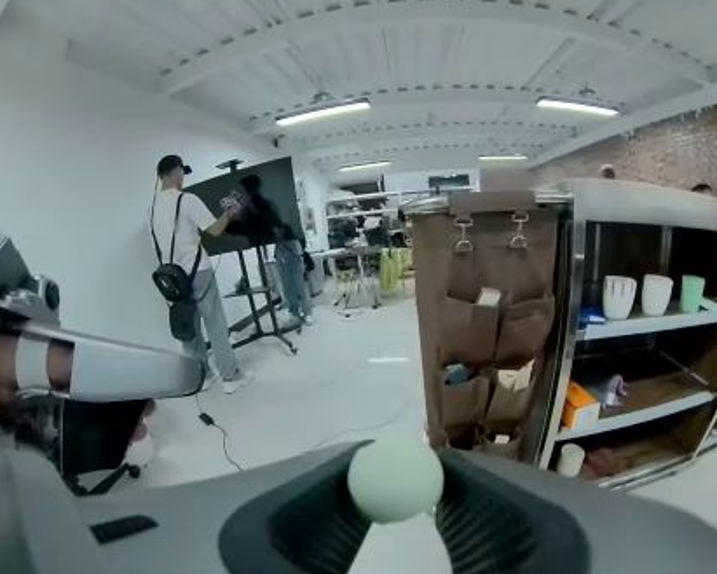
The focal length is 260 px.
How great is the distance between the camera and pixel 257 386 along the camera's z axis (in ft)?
6.151

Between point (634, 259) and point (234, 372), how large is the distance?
249.2cm

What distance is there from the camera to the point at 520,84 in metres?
2.575

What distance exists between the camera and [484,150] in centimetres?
446.3

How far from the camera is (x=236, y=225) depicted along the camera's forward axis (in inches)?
93.64

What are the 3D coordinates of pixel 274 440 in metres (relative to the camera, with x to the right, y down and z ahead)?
(-0.482, 0.821, 1.286)

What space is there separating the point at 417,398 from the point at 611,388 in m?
1.043

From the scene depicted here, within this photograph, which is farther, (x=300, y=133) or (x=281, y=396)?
(x=300, y=133)

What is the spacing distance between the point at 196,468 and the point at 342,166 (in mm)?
5281

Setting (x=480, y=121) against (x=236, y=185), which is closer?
(x=236, y=185)

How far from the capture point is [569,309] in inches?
15.48

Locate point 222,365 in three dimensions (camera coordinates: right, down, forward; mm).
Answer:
(-1053, 574, 1885)

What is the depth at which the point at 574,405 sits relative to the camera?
46.2cm

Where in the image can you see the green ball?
(396,482)

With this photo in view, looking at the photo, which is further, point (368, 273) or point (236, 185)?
point (368, 273)

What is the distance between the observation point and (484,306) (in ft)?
1.323

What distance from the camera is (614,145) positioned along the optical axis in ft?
7.791

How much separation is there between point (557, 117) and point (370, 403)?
495.5 centimetres
